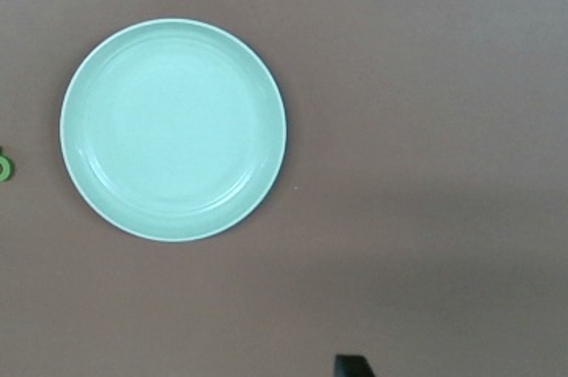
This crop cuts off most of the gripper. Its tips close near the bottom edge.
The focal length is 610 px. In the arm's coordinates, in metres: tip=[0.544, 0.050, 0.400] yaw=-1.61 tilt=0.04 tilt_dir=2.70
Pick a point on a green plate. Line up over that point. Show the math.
Green plate: at (173, 129)
Going straight down, the gripper lands at: (191, 146)
Offset right in the image ≈ -0.016 m
Offset up in the image ≈ 0.016 m
Image right, in the arm's axes = (cos(yaw), sin(yaw)) = (cos(-1.61), sin(-1.61)) = (-0.039, -0.999)
Image up, in the arm's axes = (-sin(yaw), cos(yaw)) = (0.999, -0.039)
Move = offset right × image right + offset up × image up = -0.016 × (-0.039, -0.999) + 0.016 × (0.999, -0.039) = (0.017, 0.015) m
New position = tip + move = (0.544, 0.050) + (0.017, 0.015) = (0.561, 0.065) m
Length of the move = √(0.017² + 0.015²) = 0.023 m
Lined up before the move (within 0.02 m)? 0.023 ≥ 0.02, so no
